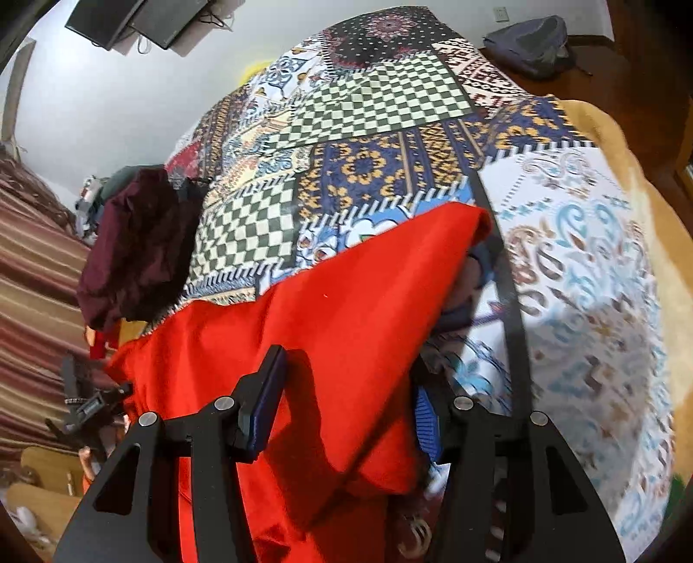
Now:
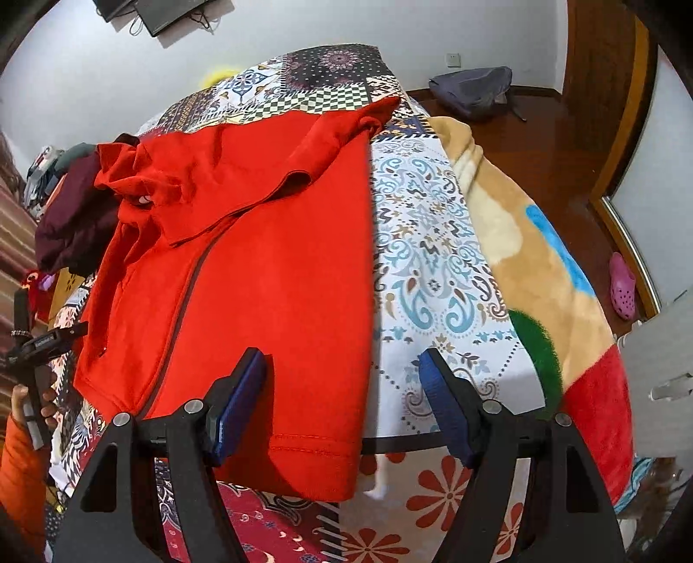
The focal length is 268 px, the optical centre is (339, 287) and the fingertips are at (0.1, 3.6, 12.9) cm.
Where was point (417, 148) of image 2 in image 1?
[586, 174]
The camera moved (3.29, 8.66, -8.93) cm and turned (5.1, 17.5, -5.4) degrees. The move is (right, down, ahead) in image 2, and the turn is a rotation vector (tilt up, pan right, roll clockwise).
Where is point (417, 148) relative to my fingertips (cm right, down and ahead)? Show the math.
Match in image 1: (586, 174)
Lens distortion: noticeable, but triangulation still works here
With the camera's turn undone = (586, 174) rotated by (-5.1, -17.5, 5.4) degrees = (467, 235)
Shift in y = 235 - 148 = 87 px
Pixels from centre = 235 - 287 = -52 px
Depth = (focal length * move down - pixels from centre * move ahead) / shift = (268 * 8.66 - (-52) * (-8.93)) / 87 = (2320.88 - 464.36) / 87 = 1856.52 / 87 = 21.3 cm
Right of the camera ≈ 7.1 cm
Down from the camera ≈ -12.6 cm
From the fingertips = (right, down, depth) - fingertips = (7.1, -12.6, 21.3) - (0.1, 3.6, 12.9) = (7.0, -16.2, 8.4) cm
Between the fingers? no
